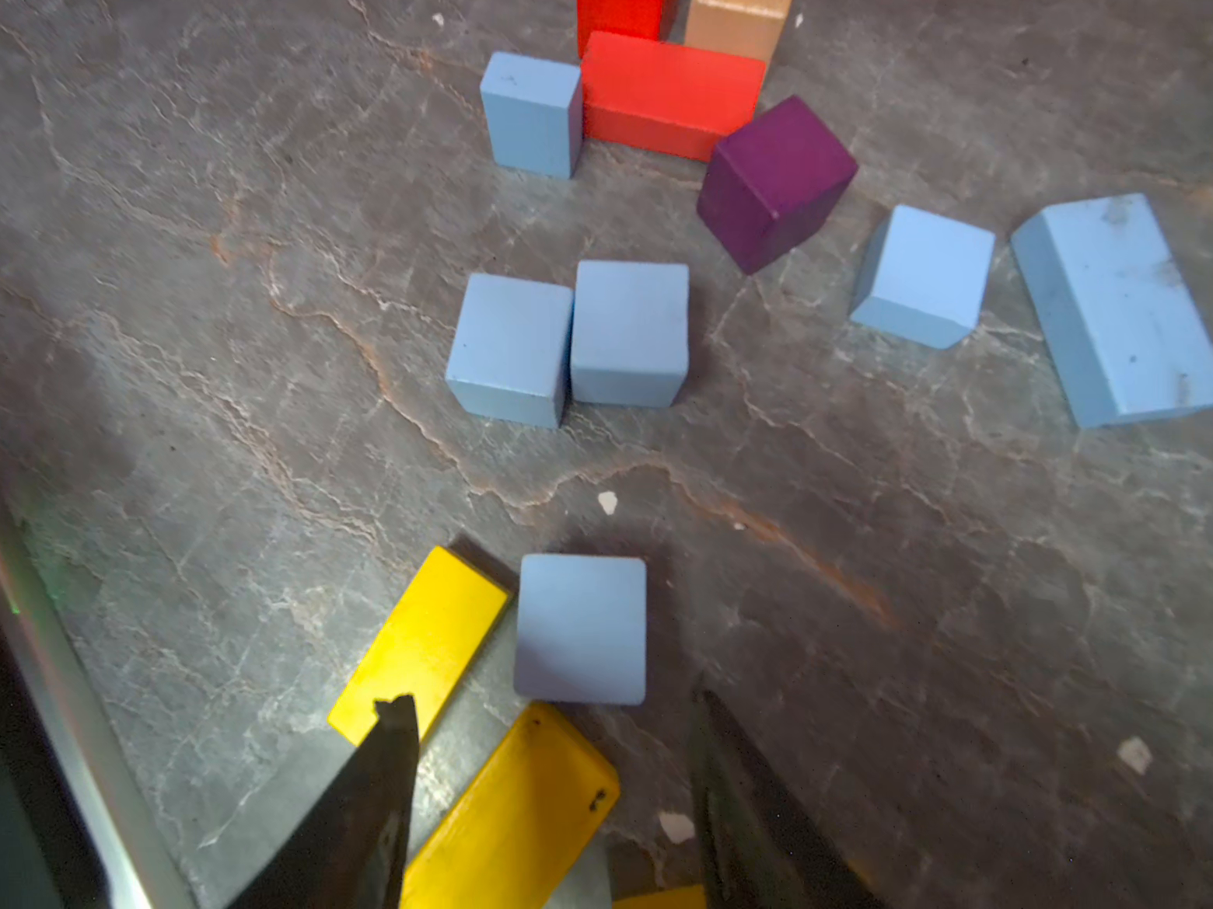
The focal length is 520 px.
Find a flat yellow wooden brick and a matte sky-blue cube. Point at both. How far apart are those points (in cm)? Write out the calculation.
Flat yellow wooden brick: pixel (513, 808), depth ≈ 12.5 cm
Matte sky-blue cube: pixel (582, 629), depth ≈ 12.0 cm
Difference in the image plane ≈ 4.5 cm
Depth difference = 12.5 - 12.0 = 0.5 cm
Straight-line distance = √(difference in the image plane² + depth difference²) = √(4.5² + 0.5²) = 4.5 cm
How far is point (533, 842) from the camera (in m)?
0.123
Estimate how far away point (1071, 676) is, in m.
0.136
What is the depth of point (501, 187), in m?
0.186
